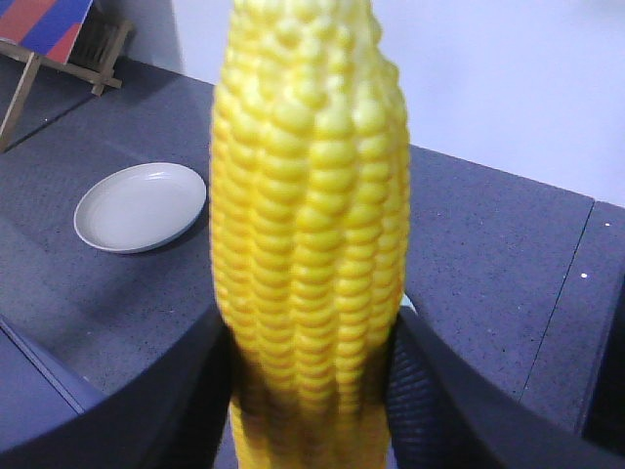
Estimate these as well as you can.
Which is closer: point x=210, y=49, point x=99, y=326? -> point x=99, y=326
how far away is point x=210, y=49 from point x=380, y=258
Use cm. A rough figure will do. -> 102
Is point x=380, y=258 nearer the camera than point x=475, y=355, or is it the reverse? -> point x=380, y=258
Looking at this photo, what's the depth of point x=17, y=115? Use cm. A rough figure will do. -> 92
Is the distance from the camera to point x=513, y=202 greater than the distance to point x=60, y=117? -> no
